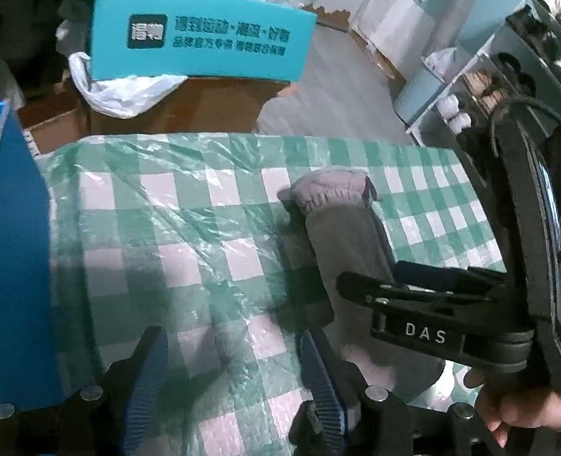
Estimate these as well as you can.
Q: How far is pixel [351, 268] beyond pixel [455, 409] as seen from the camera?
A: 16.5 cm.
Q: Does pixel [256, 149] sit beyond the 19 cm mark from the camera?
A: Yes.
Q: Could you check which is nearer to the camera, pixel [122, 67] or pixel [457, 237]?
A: Pixel [122, 67].
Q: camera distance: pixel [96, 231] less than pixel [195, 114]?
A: Yes.
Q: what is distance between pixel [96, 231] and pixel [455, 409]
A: 23.9 cm.
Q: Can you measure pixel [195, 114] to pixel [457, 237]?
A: 47.6 cm.
